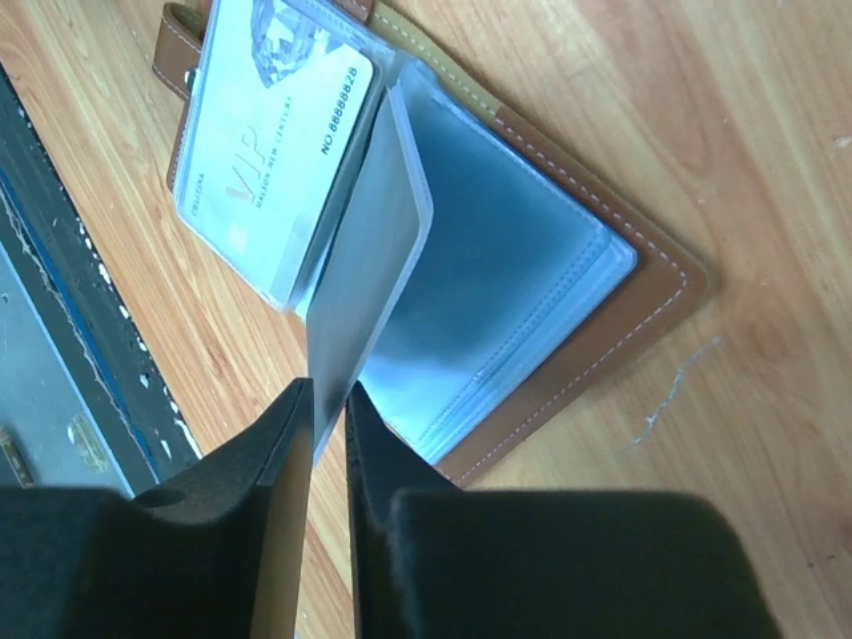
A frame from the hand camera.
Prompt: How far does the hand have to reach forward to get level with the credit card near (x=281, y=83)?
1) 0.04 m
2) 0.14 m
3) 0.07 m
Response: 3

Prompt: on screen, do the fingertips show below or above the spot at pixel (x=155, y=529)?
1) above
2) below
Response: 1

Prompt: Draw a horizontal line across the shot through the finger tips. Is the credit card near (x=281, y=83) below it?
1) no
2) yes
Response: 1

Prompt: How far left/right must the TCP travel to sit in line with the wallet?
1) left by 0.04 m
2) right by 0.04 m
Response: 2

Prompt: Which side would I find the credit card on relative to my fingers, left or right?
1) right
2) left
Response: 2

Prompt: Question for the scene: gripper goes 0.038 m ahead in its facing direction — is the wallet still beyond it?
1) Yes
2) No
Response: 2

